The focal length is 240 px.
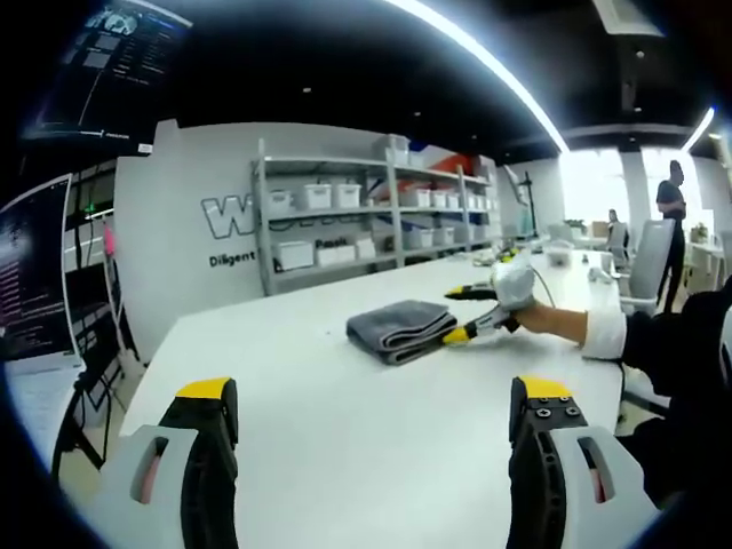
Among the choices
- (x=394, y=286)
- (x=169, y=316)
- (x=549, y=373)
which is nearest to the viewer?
(x=549, y=373)

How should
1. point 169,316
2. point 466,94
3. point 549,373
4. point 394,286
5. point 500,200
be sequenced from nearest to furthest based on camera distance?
point 549,373, point 394,286, point 169,316, point 466,94, point 500,200

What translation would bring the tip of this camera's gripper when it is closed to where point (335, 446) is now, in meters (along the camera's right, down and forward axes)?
(-0.038, 0.149, 0.098)

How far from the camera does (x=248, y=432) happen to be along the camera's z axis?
235mm

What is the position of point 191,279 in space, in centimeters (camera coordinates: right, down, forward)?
(-195.1, 8.0, 210.6)

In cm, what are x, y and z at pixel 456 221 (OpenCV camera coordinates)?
(168.0, -99.3, 443.4)

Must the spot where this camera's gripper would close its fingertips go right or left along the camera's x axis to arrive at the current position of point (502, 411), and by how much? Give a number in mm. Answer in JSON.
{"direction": "right", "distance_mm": 169}

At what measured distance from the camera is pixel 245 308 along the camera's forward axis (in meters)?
0.87

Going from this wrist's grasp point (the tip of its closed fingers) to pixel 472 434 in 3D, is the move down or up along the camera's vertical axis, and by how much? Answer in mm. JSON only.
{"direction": "down", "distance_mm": 134}

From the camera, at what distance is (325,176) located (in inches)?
114.96

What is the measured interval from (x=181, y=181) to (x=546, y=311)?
3058 millimetres

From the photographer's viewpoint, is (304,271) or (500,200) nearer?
(304,271)

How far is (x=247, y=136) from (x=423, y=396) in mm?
3123

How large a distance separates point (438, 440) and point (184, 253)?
2796 millimetres

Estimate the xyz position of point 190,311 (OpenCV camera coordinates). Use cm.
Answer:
(-199.3, 43.5, 210.3)

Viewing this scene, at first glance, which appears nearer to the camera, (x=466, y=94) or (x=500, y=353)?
(x=500, y=353)

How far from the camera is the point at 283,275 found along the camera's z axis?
7.341 ft

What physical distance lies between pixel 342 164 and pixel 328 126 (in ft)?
3.16

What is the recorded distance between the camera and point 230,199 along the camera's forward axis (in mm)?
2313

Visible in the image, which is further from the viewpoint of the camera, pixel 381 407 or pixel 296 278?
pixel 296 278

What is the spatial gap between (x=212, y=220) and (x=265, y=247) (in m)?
0.90

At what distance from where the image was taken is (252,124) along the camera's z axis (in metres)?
2.31

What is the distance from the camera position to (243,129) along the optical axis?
2257 millimetres

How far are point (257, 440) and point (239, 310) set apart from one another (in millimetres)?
722

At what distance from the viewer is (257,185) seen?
2.42m

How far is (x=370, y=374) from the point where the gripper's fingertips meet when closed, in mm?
280

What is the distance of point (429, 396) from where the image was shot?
30.1cm
